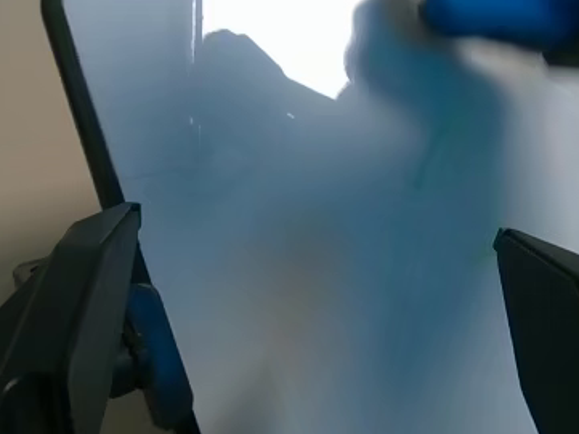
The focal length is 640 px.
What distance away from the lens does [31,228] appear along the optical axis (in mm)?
188

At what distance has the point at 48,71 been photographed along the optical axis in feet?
0.80

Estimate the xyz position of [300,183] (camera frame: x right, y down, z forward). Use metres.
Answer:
(0.002, -0.007, 0.124)

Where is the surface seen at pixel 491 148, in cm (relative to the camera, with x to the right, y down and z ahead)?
(4.7, -1.6, 15.1)

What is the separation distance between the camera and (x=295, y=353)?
0.12 m

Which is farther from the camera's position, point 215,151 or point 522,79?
point 522,79

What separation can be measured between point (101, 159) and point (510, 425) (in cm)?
10.1

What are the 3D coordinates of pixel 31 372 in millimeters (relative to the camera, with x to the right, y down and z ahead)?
(-29, 17, 69)

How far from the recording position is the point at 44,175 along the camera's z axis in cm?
20.4

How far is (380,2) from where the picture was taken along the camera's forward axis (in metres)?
0.14

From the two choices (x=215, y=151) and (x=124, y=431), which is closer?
(x=215, y=151)

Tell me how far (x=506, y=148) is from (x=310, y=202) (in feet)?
0.19

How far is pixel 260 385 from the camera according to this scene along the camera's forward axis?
4.41 inches

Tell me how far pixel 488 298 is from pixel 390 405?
0.116ft

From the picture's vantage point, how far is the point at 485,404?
0.444 ft

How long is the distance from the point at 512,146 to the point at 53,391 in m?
0.12

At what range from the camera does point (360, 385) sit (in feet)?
0.40

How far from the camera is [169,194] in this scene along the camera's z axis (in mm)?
110

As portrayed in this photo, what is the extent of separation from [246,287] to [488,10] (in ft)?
0.26
